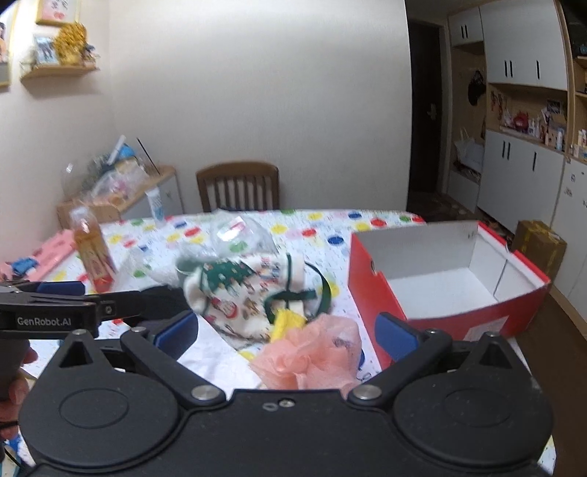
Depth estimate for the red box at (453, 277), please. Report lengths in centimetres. Roughly 46.3 centimetres from the viewpoint.
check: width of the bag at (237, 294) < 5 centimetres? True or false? False.
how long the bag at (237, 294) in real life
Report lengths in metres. Maybe 0.184 metres.
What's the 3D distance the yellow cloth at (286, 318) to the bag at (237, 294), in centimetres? That's roughly 7.5 centimetres.
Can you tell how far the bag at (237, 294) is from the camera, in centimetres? I'd say 36.8 centimetres.
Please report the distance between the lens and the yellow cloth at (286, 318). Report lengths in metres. Close to 0.367 metres.
